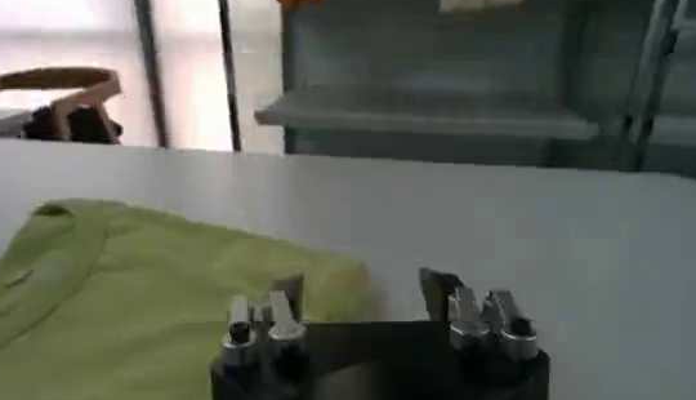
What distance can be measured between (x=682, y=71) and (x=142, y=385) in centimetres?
161.2

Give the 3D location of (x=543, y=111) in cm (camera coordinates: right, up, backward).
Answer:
(54.9, 24.8, -118.2)

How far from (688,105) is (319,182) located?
135.6 cm

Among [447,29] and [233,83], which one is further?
[447,29]

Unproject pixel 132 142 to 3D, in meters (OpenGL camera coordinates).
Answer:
(-1.019, 0.271, -2.021)

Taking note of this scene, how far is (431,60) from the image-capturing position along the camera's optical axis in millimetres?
1403

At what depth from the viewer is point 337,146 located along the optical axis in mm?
1550

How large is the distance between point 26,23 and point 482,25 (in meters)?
1.959

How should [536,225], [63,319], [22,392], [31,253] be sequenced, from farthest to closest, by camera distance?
[536,225]
[31,253]
[63,319]
[22,392]

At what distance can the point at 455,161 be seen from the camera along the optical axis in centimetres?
149.1

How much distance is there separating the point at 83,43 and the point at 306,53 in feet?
3.685

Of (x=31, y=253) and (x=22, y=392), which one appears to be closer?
(x=22, y=392)

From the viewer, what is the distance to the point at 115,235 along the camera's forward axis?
34.1 cm

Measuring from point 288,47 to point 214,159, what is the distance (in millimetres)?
967

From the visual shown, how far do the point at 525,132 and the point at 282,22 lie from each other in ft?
2.870

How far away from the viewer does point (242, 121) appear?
6.028 ft

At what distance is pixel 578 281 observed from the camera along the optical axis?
33.9 cm

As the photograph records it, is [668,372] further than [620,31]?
No

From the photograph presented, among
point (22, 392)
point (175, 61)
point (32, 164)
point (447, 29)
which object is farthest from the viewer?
point (175, 61)

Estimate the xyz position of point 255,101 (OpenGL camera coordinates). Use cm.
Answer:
(-38.3, 41.0, -178.0)

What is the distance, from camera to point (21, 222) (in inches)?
17.12

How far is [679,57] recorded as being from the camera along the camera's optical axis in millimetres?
1254

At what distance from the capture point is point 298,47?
146.6cm
